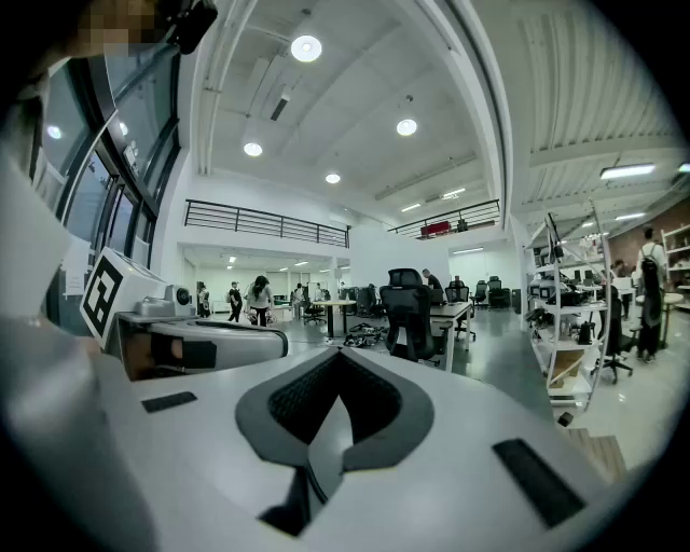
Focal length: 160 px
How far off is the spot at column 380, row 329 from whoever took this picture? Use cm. 329.1 cm
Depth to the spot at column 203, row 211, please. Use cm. 387.6 cm
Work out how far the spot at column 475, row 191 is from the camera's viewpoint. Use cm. 669.1 cm
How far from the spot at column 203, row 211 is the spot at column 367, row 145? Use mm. 5954 mm
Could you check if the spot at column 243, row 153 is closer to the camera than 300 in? yep
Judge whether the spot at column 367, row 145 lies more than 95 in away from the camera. yep
